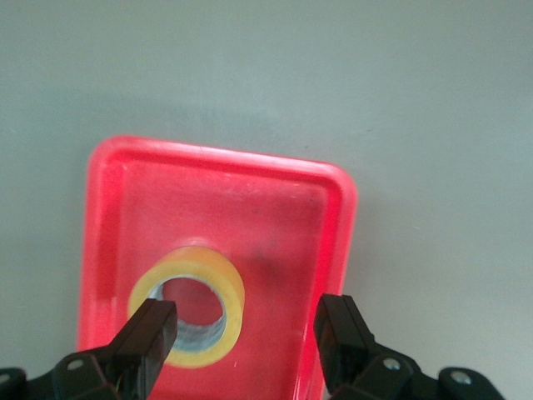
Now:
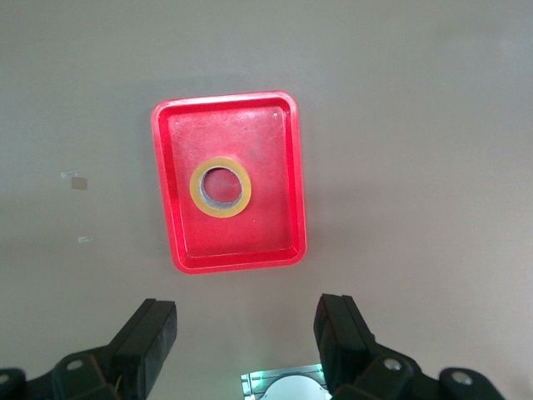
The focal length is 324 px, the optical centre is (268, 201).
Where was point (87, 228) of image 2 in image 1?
out of view
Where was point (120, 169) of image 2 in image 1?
[24, 230]
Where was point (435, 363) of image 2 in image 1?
out of view
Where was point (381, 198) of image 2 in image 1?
hidden
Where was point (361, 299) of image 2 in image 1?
out of view
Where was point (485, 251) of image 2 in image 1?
out of view
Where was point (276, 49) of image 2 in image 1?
[340, 90]
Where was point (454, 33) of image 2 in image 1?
out of view
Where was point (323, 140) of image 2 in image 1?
[384, 258]
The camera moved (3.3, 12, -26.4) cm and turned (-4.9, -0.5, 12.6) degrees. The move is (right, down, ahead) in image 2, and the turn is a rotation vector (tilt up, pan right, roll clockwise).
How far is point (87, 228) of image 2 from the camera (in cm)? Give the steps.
Same point in image 1: out of view, so can't triangulate
Depth by eye ≈ 63.9 cm
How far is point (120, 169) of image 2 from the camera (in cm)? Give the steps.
Same point in image 1: (24, 230)
Lens distortion: small
With the camera's turn undone = (24, 230) rotated by (4.9, 0.5, -12.6) degrees = (40, 254)
Parallax in y = 254 − 169 = 85 px
Pixels from centre = 254 − 201 = 53 px
Depth = (focal length × move down − pixels from centre × move ahead) ÷ parallax = (324 × 12 − 53 × (-26.4)) ÷ 85 = (3888 − (-1399.2)) ÷ 85 = 5287.2 ÷ 85 = 62.2 cm
